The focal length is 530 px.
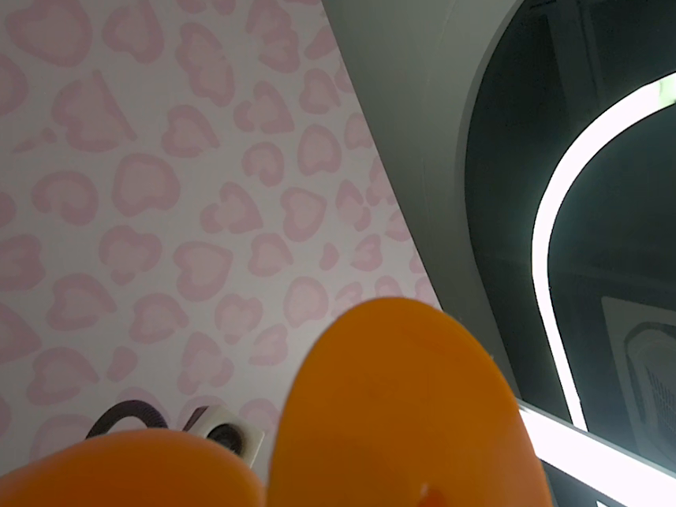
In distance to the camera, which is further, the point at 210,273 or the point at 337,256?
the point at 337,256

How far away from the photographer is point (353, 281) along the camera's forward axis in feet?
2.70

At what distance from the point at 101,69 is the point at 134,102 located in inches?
1.69

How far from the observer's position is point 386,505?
3.15 inches

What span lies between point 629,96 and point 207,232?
1.44 m

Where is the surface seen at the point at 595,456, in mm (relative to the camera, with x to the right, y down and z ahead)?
(368, 271, 709)

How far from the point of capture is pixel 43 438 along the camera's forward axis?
25.16 inches

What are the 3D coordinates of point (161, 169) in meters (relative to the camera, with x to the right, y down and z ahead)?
(-0.199, -0.093, 0.663)

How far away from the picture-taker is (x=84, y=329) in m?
0.65

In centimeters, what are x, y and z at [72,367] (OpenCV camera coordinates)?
(-28.3, 11.7, 64.3)

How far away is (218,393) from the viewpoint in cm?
73.4

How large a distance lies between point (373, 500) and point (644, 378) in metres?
2.61

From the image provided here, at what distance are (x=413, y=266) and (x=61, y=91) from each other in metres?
0.53

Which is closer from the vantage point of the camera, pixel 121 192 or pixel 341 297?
pixel 121 192

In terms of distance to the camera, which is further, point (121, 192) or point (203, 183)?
point (203, 183)

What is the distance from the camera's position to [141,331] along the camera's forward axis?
0.68 m

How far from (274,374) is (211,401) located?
8.8 centimetres

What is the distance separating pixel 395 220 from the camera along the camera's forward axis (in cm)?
85.0

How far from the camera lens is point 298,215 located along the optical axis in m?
0.76

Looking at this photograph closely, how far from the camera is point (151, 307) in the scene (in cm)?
67.7

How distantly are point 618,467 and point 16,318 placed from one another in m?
0.74
